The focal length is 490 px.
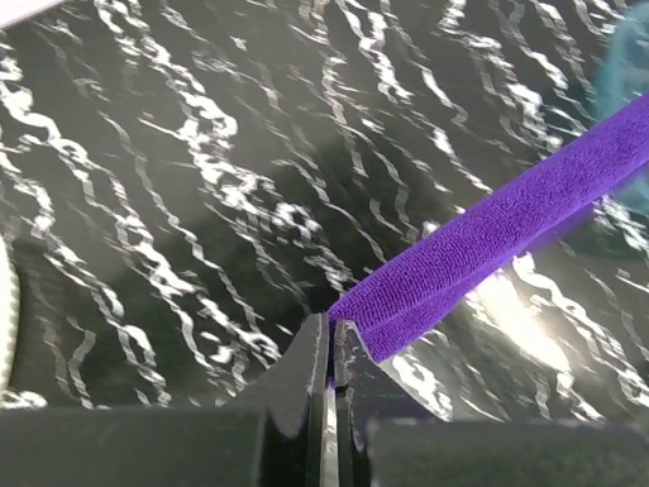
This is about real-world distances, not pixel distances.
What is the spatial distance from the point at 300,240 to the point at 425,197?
0.14 m

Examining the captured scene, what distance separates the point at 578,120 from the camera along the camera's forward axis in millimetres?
577

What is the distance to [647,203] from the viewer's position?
0.55 meters

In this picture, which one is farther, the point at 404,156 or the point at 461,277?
the point at 404,156

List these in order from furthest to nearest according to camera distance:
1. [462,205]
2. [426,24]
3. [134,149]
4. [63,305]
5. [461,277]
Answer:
[426,24]
[462,205]
[134,149]
[63,305]
[461,277]

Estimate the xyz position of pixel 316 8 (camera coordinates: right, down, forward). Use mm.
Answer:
(-8, -265, 565)

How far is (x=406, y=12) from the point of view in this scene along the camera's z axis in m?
0.58

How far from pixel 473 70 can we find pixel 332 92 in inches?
6.78

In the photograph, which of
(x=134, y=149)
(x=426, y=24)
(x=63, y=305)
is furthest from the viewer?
(x=426, y=24)

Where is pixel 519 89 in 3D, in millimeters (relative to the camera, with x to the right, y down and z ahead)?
(228, -181, 576)

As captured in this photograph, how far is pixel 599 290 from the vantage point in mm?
526

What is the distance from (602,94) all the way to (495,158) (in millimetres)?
131

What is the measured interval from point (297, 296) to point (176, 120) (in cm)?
21.7

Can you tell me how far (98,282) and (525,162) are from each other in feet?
1.52

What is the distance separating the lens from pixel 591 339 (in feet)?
1.68

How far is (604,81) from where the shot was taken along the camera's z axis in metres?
0.52

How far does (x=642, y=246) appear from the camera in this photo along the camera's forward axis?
0.55 metres

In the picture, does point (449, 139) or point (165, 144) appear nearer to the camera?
point (165, 144)

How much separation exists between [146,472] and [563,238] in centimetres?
57.5

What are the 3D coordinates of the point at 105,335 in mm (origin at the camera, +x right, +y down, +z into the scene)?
(-198, 84, 447)

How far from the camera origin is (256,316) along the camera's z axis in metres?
0.47

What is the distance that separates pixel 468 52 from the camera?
1.898ft
